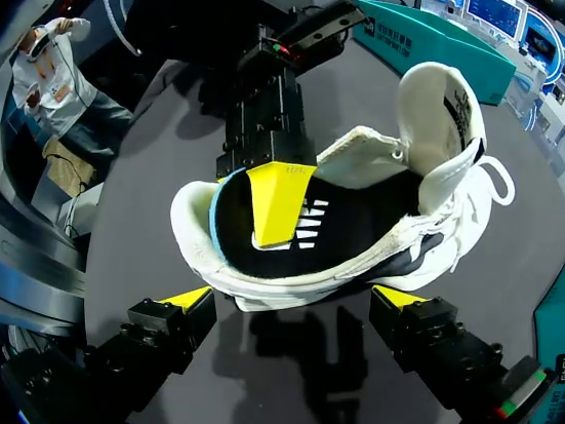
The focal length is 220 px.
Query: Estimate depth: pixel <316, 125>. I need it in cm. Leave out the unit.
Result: 28.4
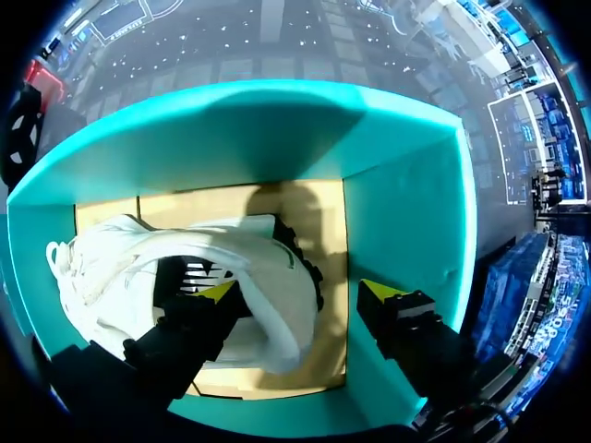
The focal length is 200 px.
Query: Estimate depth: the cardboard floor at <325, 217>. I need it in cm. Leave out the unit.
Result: 18.4
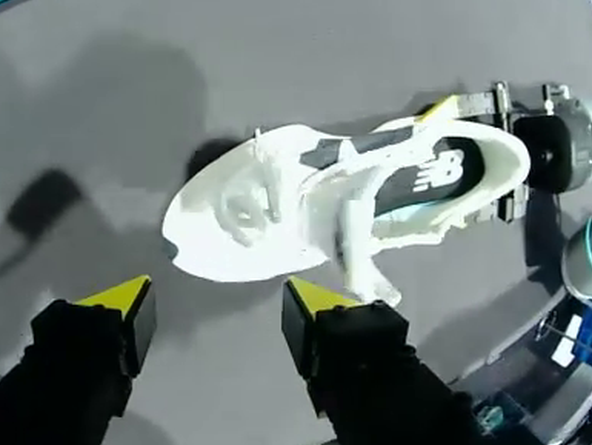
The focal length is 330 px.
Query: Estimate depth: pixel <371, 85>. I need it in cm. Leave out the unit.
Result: 28.4
